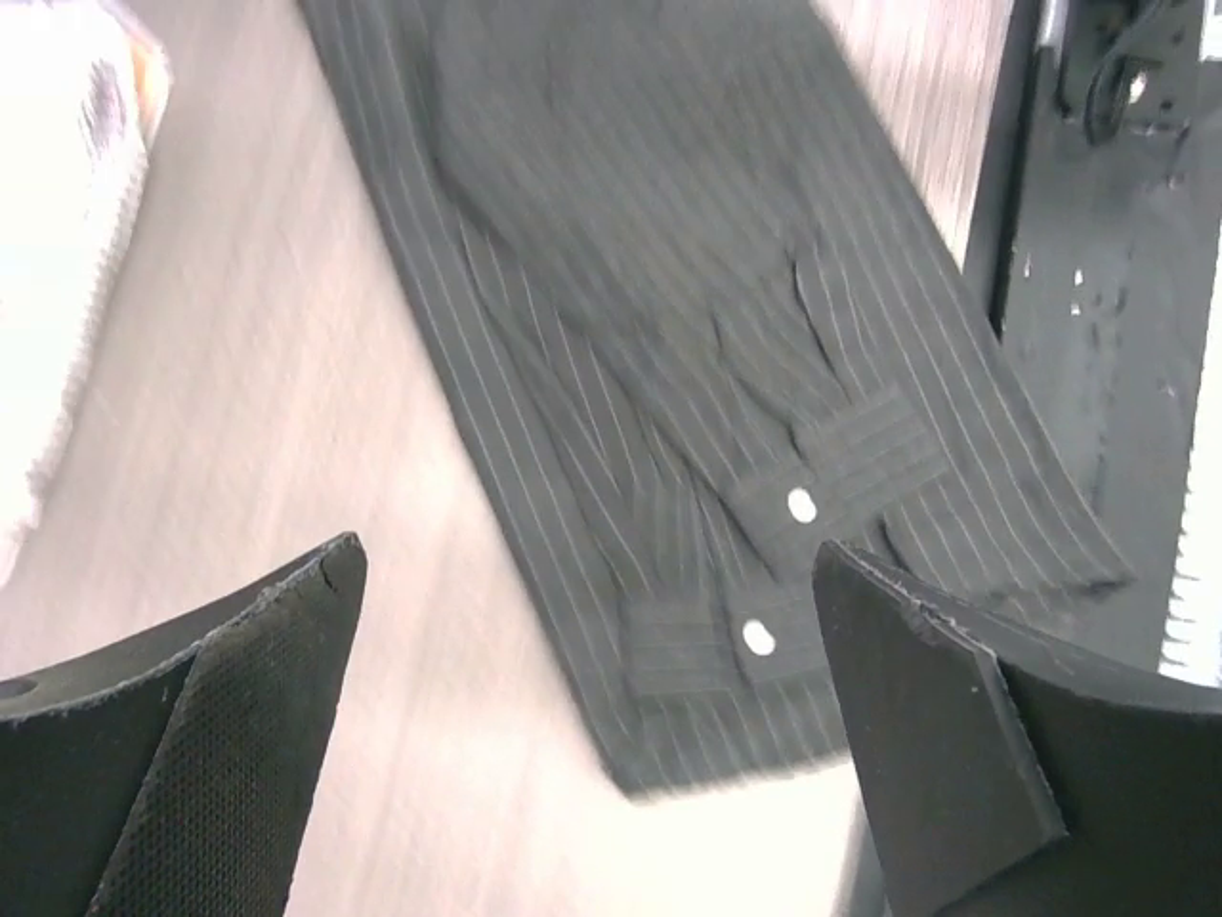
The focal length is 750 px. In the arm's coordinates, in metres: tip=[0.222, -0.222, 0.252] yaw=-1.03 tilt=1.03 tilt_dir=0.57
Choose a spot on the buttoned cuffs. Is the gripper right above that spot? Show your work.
Buttoned cuffs: pixel (802, 503)
Spot straight below the gripper: (627, 568)
Gap right in the picture ≈ 0.090 m
Gap up in the picture ≈ 0.033 m
Picture right, in the arm's axes = (cos(yaw), sin(yaw)) = (cos(-1.03), sin(-1.03)) = (0.515, -0.857)
Picture up, in the arm's axes = (-sin(yaw), cos(yaw)) = (0.857, 0.515)
Move = gap right * picture right + gap up * picture up = 0.090 * (0.515, -0.857) + 0.033 * (0.857, 0.515) = (0.075, -0.060) m
New position = tip + move = (0.222, -0.222) + (0.075, -0.060) = (0.297, -0.282) m
Length of the move = sqrt(0.075^2 + (-0.060)^2) = 0.096 m
Lined up (within 0.02 m)? 0.096 >= 0.02, so no
